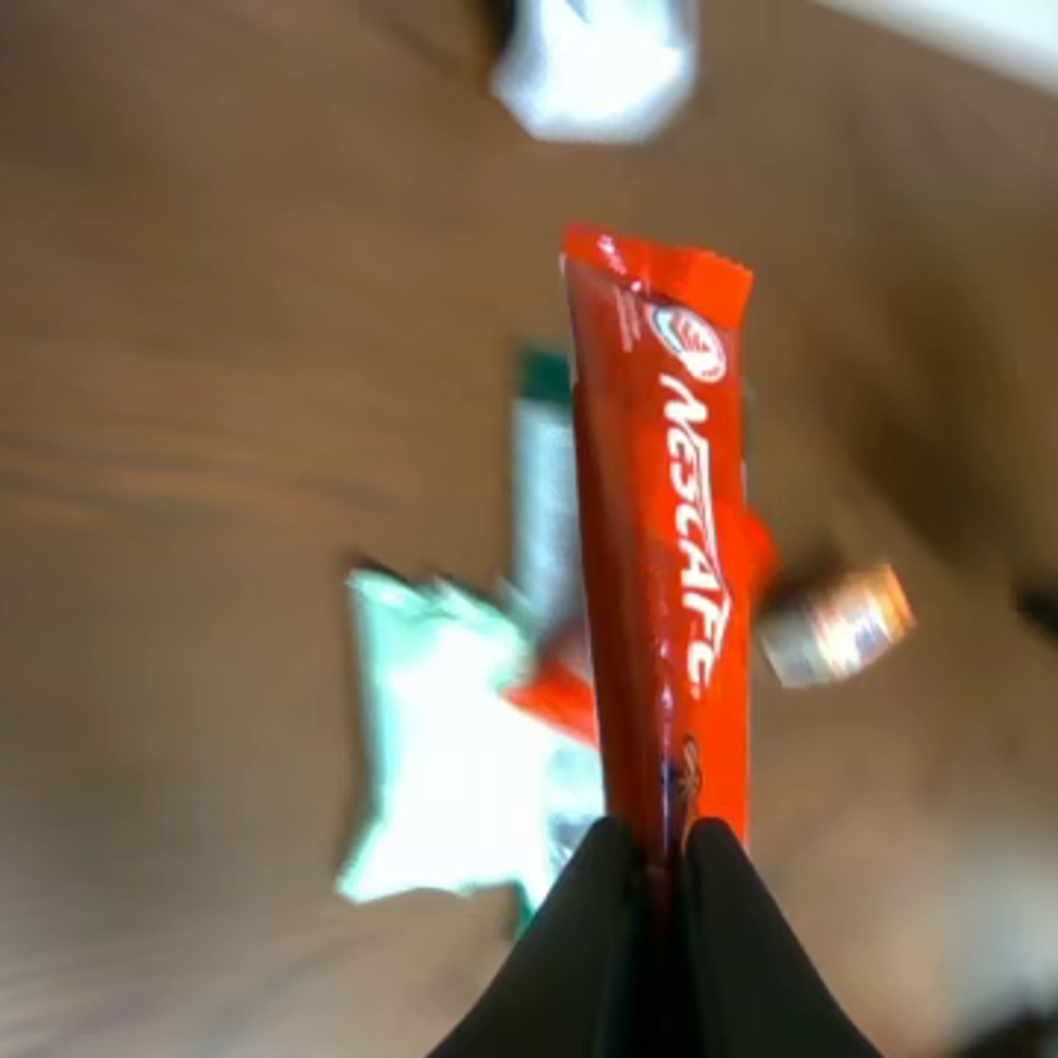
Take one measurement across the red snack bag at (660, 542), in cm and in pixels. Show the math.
Actual size ≈ 6.1 cm
Opposite edges: (657, 244), (664, 861)
Size in the image = √((664 − 657)² + (861 − 244)²) = 617 px
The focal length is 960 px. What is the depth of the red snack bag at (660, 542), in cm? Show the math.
Distance = focal length × actual size / size in the image = 960 × 6.1 / 617 = 9.5 cm
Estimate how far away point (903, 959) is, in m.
0.592
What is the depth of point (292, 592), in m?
0.411
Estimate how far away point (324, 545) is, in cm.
42.1
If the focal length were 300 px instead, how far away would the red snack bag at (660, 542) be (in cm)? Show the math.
Distance = focal length × actual size / size in the image = 300 × 6.1 / 617 = 3.0 cm
